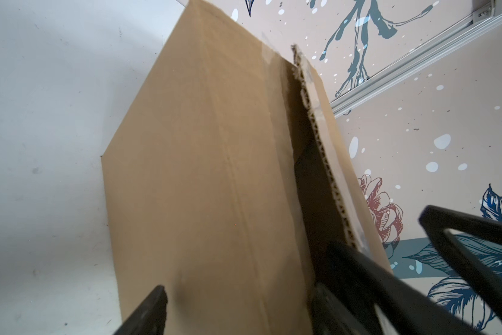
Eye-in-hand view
the box at (213,136) lateral position vs fingertips ... left 0.3 in
sensor-to-box at (213,136) distance ... 3.0 in
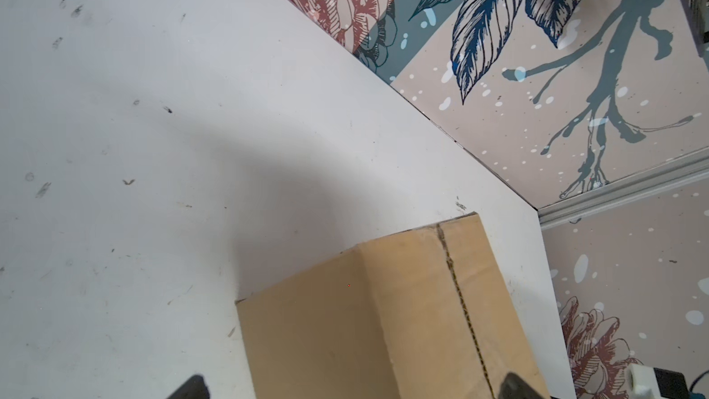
the box at (385,341) lateral position vs fingertips ... right 0.6 in
sensor-to-box at (385,341) distance ... 5.3 in
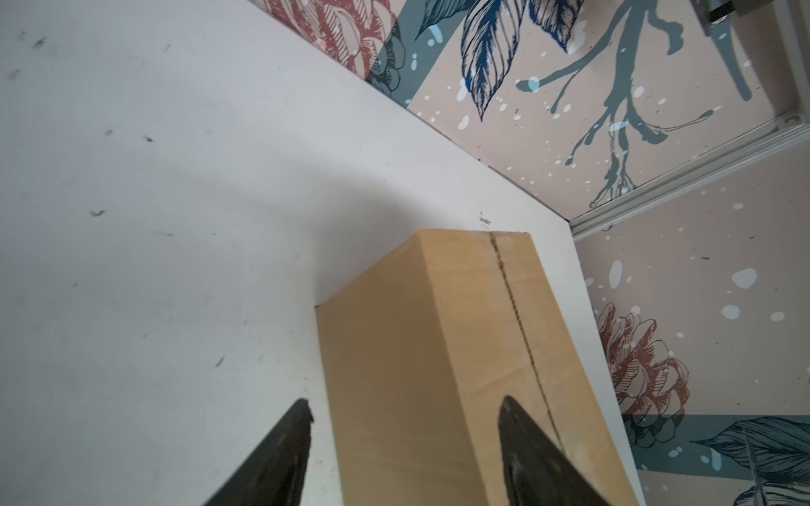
the box at (443,332) lateral position vs fingertips ... right 0.9 in
sensor-to-box at (443,332) distance ... 5.7 in
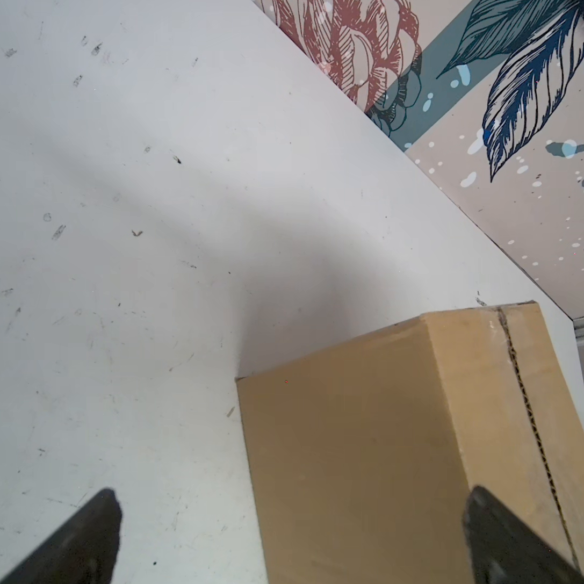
the box at (433,408) lateral position vs fingertips ... right 2.3 in
sensor-to-box at (433,408) distance ... 5.7 in
